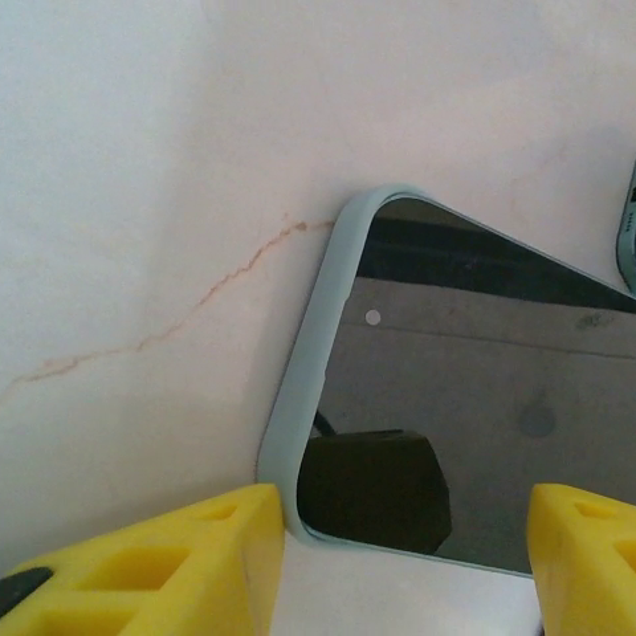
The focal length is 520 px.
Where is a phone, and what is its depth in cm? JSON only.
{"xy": [465, 371], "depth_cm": 11.7}
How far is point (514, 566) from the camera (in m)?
0.128
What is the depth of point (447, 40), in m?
0.140
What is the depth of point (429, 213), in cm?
11.4
